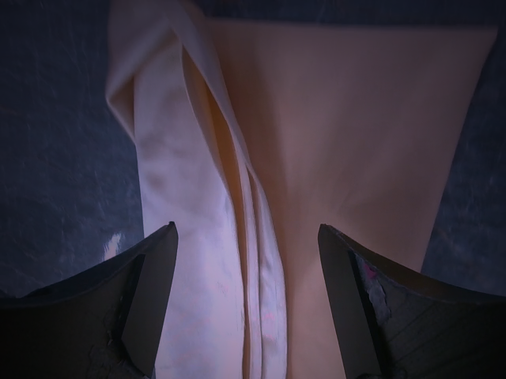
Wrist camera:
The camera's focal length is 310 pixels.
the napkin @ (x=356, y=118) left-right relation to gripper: Right
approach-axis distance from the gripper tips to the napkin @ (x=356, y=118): 40 millimetres
